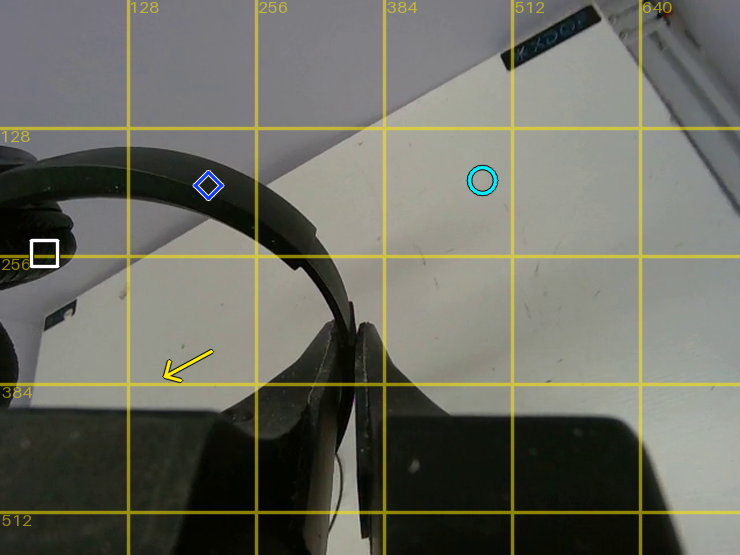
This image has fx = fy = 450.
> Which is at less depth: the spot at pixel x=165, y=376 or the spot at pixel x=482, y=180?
Closer: the spot at pixel x=482, y=180
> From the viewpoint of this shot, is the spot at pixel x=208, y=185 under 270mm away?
Yes.
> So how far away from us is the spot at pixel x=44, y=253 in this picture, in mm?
It's about 130mm away.
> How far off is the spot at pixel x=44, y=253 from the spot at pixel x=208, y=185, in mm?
It comes to 59mm.
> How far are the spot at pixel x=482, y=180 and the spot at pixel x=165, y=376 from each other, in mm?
I'd say 530mm.
